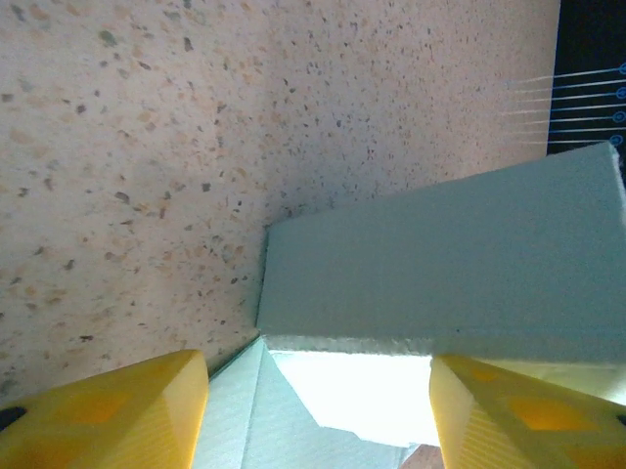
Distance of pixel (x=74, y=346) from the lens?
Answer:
9.2 centimeters.
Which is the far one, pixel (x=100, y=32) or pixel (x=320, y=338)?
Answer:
Pixel (x=320, y=338).
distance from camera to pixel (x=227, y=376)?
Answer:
12.9 centimeters.
